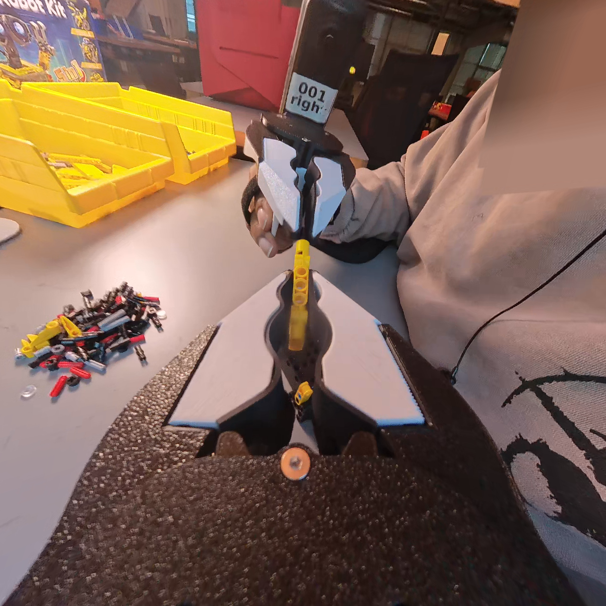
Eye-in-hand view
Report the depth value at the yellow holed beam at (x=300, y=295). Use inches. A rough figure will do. 5 in.
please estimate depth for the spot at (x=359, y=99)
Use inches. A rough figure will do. 51 in.
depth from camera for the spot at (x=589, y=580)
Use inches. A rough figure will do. 6 in.
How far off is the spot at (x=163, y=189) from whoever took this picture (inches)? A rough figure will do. 18 in.
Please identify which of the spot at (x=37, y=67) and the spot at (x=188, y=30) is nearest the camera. The spot at (x=37, y=67).
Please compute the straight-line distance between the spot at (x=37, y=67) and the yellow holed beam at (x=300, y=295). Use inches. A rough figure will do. 28 in.
